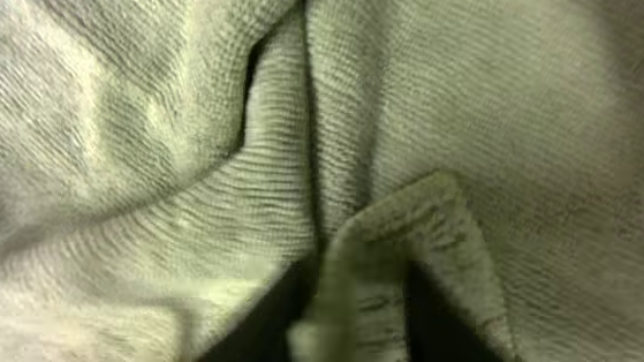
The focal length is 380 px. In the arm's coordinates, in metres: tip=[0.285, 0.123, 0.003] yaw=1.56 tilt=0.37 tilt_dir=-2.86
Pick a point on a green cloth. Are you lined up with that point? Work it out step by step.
Green cloth: at (244, 90)
Where the gripper would land: (357, 270)
Gap right in the image ≈ -0.033 m
Gap up in the image ≈ 0.052 m
Image right, in the arm's axes = (cos(yaw), sin(yaw)) = (cos(1.56), sin(1.56)) = (0.011, 1.000)
Image up, in the arm's axes = (-sin(yaw), cos(yaw)) = (-1.000, 0.011)
Move = gap right × image right + gap up × image up = -0.033 × (0.011, 1.000) + 0.052 × (-1.000, 0.011) = (-0.052, -0.032) m
Goal = tip + move = (0.285, 0.123) + (-0.052, -0.032) = (0.233, 0.091) m
Length of the move = √((-0.052)² + (-0.032)²) = 0.061 m
Lined up (within 0.02 m)? 0.061 ≥ 0.02, so no
